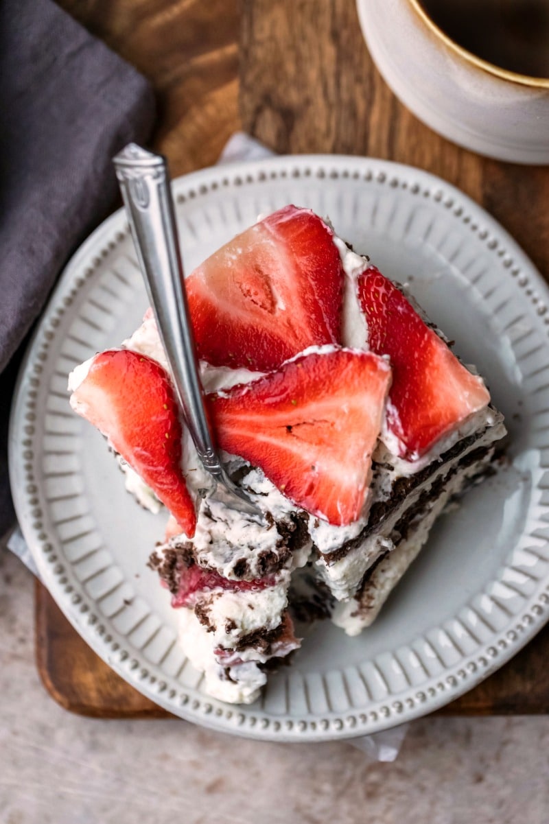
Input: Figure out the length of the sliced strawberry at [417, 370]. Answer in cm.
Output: It's 5.9 centimetres long.
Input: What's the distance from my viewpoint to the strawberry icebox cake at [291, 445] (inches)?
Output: Approximately 15.4 inches.
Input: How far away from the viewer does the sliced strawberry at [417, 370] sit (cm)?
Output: Roughly 39.1 centimetres from the viewpoint.
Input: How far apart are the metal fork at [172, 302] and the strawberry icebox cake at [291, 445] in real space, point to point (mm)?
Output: 70 millimetres or so.
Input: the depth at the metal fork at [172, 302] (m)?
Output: I'd estimate 0.348 metres.
